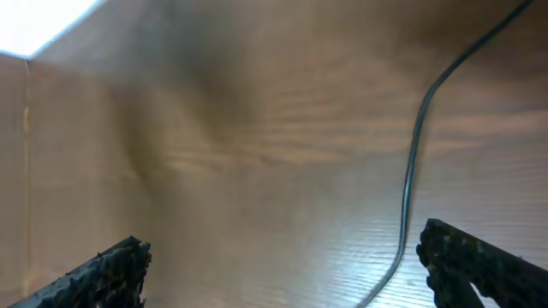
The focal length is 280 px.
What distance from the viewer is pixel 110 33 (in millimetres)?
518

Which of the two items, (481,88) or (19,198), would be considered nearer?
(481,88)

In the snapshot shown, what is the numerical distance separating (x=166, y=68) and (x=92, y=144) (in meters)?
0.256

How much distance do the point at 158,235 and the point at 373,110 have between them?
356 mm

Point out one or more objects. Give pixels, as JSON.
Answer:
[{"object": "cable", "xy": [412, 162]}]

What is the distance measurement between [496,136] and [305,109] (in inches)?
6.41

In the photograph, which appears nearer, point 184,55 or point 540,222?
point 540,222

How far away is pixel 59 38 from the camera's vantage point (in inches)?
25.39

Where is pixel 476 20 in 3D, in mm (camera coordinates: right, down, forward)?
(160, -103, 215)

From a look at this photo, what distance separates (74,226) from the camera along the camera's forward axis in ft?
1.896

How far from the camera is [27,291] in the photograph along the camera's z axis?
2.329ft

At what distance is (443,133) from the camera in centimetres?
22.5

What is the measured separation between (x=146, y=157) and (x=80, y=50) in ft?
1.106

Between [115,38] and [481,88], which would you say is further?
[115,38]

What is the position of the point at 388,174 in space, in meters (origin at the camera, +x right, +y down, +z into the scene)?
(0.104, 0.020, 0.248)

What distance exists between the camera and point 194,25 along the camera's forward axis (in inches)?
15.38

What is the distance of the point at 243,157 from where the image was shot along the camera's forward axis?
0.337 metres

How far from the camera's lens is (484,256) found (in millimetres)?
69
